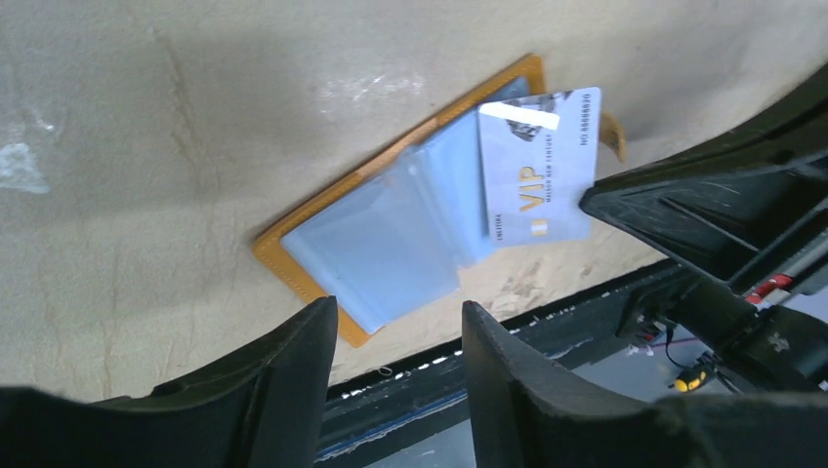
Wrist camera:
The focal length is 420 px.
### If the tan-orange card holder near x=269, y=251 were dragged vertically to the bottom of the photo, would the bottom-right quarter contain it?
no

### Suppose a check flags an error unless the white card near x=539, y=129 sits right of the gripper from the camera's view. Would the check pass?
yes

